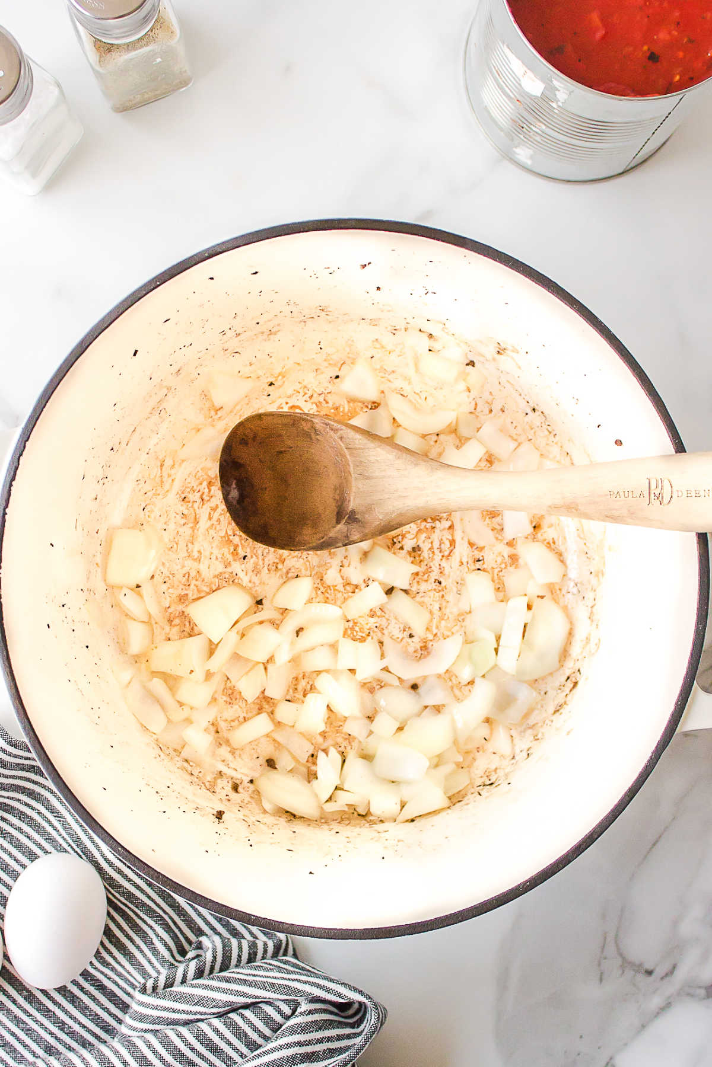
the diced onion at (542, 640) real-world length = 31 millimetres.
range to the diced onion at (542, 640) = 360 millimetres.
